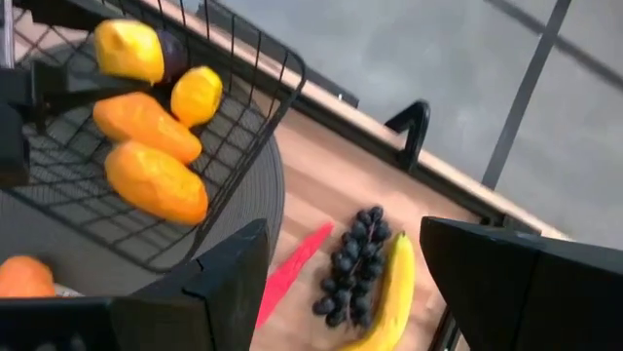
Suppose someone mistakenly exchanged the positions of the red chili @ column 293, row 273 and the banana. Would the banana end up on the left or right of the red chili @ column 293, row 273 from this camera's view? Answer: Left
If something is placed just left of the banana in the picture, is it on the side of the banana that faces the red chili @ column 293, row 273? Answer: Yes
